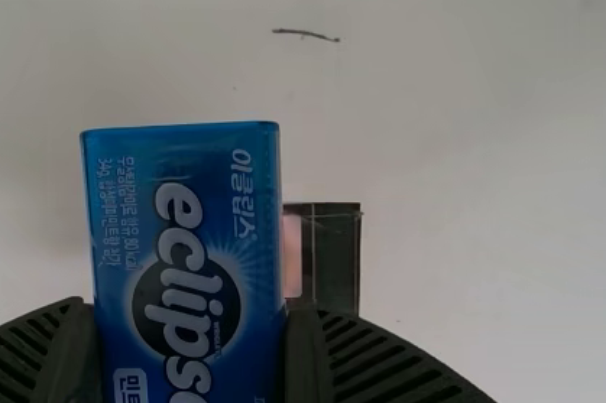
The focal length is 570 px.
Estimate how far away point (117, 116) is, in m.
0.183
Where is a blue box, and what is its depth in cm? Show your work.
Location: (182, 197)
Edge pixels: (96, 317), (282, 307)
Apparent size = √((282 - 96)² + (317 - 307)²) = 186 px
Actual size ≈ 3.7 cm
Depth = focal length × actual size / apparent size = 570 × 3.7 / 186 = 11.3 cm
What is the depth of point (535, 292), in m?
0.201
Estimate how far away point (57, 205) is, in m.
0.187
